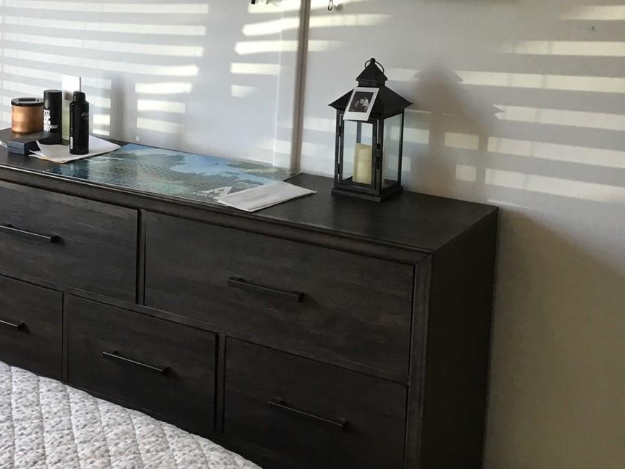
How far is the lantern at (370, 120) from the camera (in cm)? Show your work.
Edge pixels: (374, 58), (359, 197)
Real size: about 33.7 cm
Apparent size = sqrt((374 - 359)^2 + (197 - 58)^2) = 140 px
Focal length: about 1040 px
Distance = focal length * real size / apparent size = 1040 * 33.7 / 140 = 250.3 cm
